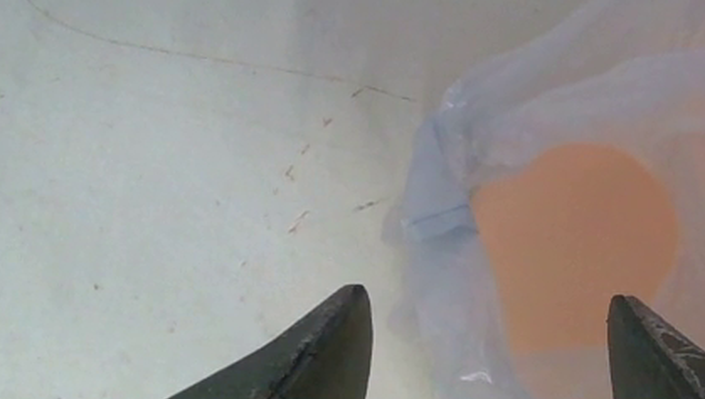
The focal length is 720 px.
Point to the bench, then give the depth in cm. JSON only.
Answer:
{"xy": [31, 155], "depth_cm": 25.8}

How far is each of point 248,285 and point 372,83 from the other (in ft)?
0.330

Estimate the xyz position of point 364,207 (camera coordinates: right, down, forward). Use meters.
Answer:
(0.006, 0.004, 0.306)

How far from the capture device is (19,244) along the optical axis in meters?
0.253

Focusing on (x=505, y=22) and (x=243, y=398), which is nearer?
(x=243, y=398)

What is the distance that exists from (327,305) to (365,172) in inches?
6.80

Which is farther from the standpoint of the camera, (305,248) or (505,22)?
(505,22)

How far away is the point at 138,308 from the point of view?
26.4 cm

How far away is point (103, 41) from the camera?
0.272 meters

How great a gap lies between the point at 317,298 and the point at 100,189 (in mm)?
86

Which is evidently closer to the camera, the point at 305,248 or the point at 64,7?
the point at 64,7

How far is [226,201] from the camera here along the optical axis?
282 millimetres

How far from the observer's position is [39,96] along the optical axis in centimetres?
26.2

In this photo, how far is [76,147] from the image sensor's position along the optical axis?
0.264 metres

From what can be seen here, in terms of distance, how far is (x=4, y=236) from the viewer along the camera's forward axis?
251mm

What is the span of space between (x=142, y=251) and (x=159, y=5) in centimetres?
9.0

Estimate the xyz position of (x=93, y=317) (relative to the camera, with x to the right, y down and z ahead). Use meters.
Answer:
(-0.083, 0.039, 0.258)

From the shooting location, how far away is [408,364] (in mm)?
303
